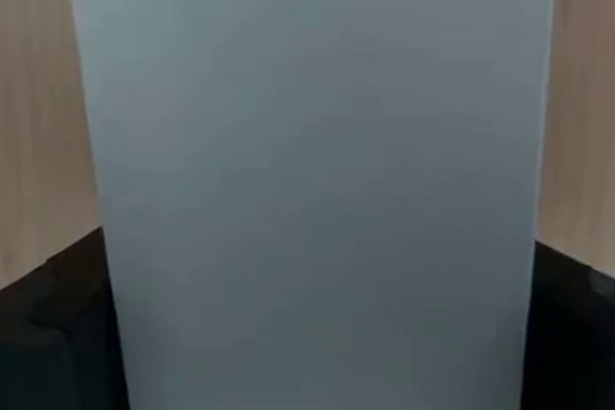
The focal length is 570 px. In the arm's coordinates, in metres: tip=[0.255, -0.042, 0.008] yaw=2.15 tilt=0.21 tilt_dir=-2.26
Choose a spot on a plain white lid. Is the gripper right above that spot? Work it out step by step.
Plain white lid: at (321, 104)
Going straight down, the gripper lands at: (301, 218)
Gap right in the picture ≈ 0.001 m
Gap up in the picture ≈ 0.028 m
Picture right, in the arm's axes = (cos(yaw), sin(yaw)) = (cos(2.15), sin(2.15)) = (-0.547, 0.837)
Picture up, in the arm's axes = (-sin(yaw), cos(yaw)) = (-0.837, -0.547)
Move = gap right · picture right + gap up · picture up = 0.001 · (-0.547, 0.837) + 0.028 · (-0.837, -0.547) = (-0.024, -0.014) m
Target = tip + move = (0.255, -0.042) + (-0.024, -0.014) = (0.231, -0.056) m
Distance to move = √((-0.024)² + (-0.014)²) = 0.028 m
Lined up (within 0.02 m)? 0.028 ≥ 0.02, so no
